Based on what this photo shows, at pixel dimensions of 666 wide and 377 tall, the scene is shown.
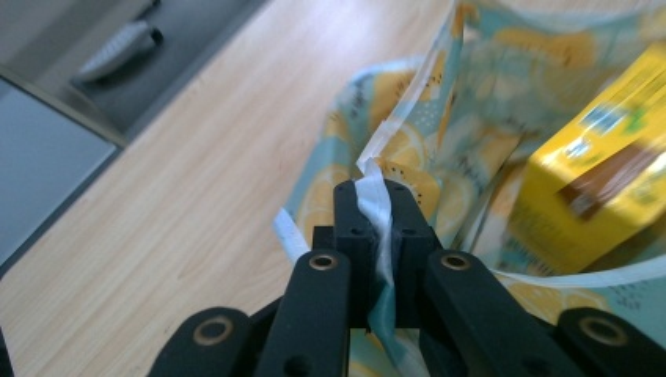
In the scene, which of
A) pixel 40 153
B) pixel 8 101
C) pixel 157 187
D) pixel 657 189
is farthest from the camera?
pixel 40 153

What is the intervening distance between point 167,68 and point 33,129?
0.589 metres

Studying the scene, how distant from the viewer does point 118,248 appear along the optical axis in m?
0.324

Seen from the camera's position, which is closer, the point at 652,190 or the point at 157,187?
the point at 652,190

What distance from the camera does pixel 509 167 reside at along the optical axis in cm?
22.7

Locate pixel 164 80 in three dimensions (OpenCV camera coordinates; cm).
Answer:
(-73.8, -47.1, 148.0)

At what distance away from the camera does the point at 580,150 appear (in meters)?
0.120

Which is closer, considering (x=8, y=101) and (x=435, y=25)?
(x=435, y=25)

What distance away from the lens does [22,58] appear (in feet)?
3.369

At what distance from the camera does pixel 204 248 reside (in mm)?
290

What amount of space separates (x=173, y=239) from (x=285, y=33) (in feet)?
0.814

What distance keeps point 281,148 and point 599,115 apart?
23.6 centimetres

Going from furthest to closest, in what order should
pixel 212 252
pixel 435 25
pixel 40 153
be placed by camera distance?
pixel 40 153, pixel 435 25, pixel 212 252

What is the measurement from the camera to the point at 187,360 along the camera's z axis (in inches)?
1.98

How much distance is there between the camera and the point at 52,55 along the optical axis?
1076 mm

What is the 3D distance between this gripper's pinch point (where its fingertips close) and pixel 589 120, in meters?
0.090

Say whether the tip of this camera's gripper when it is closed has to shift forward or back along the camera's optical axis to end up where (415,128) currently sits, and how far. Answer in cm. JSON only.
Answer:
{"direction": "forward", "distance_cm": 3.3}

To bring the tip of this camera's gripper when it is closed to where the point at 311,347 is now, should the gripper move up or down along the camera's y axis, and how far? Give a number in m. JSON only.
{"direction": "down", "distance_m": 0.016}

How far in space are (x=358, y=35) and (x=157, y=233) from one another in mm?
272

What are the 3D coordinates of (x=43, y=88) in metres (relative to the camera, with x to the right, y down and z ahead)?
(-0.938, -0.323, 1.093)

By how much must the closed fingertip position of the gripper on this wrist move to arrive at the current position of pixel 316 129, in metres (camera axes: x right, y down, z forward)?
(-0.025, -0.060, 0.192)

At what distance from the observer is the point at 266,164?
1.010 feet

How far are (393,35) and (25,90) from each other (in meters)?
1.239

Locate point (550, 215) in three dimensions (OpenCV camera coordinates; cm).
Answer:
(9.1, 1.1, 14.2)

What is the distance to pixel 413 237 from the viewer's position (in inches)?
3.09

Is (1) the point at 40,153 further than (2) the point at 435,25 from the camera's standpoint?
Yes

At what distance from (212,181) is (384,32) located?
21.8 centimetres
